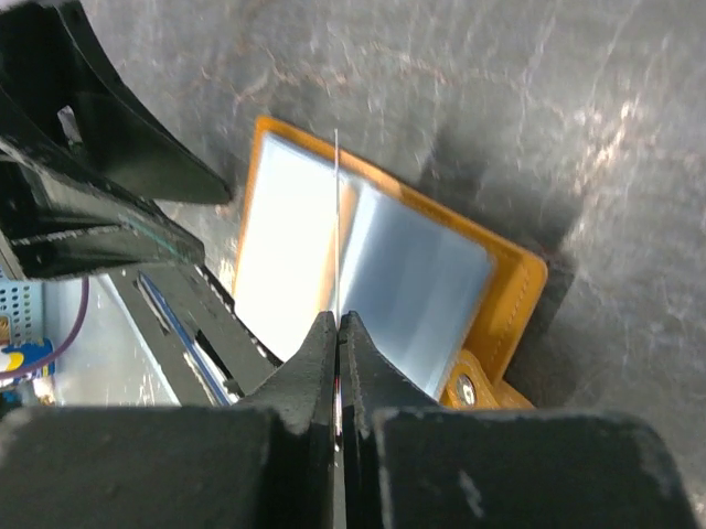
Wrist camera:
What is the depth value of the spot at pixel [447, 57]?
[a] 9.4 cm
[b] 15.7 cm
b

What depth does the camera see the spot at pixel [595, 71] at?
[a] 42.4 cm
[b] 6.8 cm
[c] 23.0 cm
[d] 12.5 cm
d

Estimate how far from the lens the spot at pixel [288, 386] is.
[a] 26.8 cm
[b] 8.6 cm
[c] 4.9 cm
[d] 15.2 cm
b

From the camera's point of view, which is nearer: the spot at pixel [598, 237] or the spot at pixel [242, 100]?
[a] the spot at pixel [598, 237]
[b] the spot at pixel [242, 100]
a

Any idea how far the spot at pixel [617, 369] is from the spot at pixel [447, 57]?
[a] 21.4 cm
[b] 10.8 cm
[c] 5.4 cm
[d] 2.7 cm
b

How far away does the spot at pixel [617, 369] sit from the point where this was shot?
[a] 12.8 cm
[b] 26.9 cm
a

